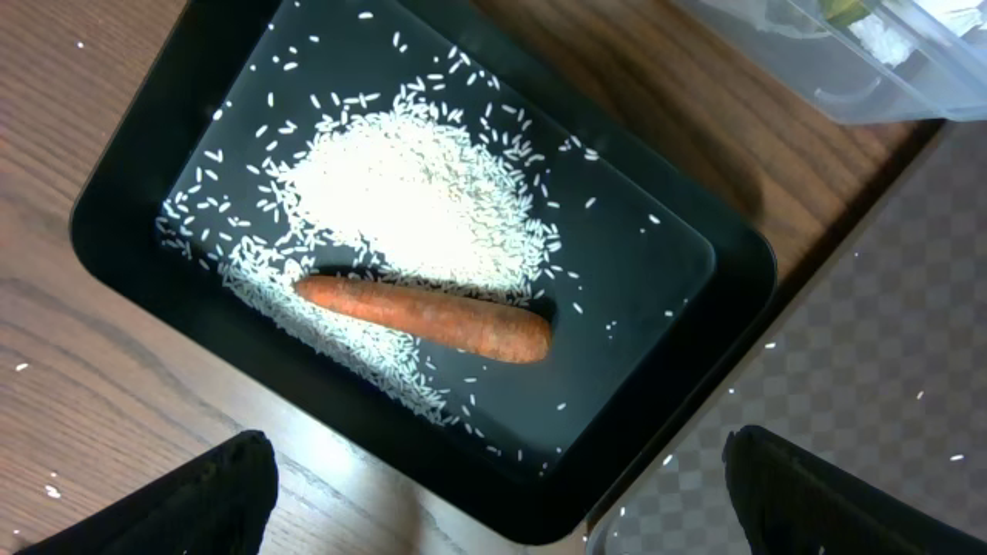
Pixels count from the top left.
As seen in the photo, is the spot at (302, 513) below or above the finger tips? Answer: below
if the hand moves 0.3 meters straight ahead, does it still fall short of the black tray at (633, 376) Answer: no
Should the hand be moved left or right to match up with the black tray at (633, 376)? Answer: right
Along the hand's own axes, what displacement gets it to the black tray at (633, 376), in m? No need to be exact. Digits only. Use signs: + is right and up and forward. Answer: [0.07, -0.09, 0.15]
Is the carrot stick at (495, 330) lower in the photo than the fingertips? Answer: no
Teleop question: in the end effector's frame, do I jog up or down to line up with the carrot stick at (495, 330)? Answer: down
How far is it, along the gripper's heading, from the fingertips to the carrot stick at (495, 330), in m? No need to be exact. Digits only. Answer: 0.13
